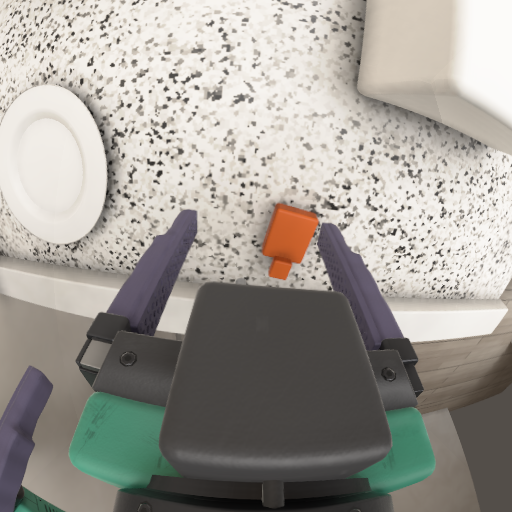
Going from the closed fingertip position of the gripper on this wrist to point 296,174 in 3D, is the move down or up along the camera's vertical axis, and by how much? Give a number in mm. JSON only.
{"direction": "up", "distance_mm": 53}

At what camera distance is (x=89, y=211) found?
22.1cm

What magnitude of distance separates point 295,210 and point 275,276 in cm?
6.4

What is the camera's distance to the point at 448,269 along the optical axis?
0.889 ft

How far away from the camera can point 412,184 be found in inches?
8.52

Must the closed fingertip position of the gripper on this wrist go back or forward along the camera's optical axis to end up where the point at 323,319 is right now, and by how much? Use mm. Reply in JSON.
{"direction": "back", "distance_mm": 123}

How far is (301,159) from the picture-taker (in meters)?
0.21

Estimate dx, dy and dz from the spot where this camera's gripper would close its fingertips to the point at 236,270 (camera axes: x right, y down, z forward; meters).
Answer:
(-0.023, 0.034, 0.106)

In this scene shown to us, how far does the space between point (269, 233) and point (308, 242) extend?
0.122 ft

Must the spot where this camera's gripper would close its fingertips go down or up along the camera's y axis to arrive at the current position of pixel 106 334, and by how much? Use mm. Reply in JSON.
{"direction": "down", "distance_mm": 43}

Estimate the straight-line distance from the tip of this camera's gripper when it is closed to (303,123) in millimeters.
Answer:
102

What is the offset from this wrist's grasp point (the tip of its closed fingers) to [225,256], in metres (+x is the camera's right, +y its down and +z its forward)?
(-0.033, 0.019, 0.097)

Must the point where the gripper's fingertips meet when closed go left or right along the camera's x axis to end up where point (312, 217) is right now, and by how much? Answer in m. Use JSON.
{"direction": "right", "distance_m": 0.048}

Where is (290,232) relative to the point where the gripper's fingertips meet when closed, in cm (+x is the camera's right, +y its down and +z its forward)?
(2.9, -0.2, 6.1)

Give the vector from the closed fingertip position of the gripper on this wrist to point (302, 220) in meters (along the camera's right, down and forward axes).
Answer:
(0.039, -0.012, 0.054)

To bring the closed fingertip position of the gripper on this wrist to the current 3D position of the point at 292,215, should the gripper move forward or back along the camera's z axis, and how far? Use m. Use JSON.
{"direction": "forward", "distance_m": 0.052}

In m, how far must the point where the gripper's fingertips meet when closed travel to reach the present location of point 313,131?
0.10

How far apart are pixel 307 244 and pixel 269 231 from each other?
0.123 feet

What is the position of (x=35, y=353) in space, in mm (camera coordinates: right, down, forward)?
(-439, 194, 355)

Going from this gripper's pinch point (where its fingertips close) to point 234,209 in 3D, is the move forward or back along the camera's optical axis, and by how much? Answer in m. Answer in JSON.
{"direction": "forward", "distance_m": 0.069}
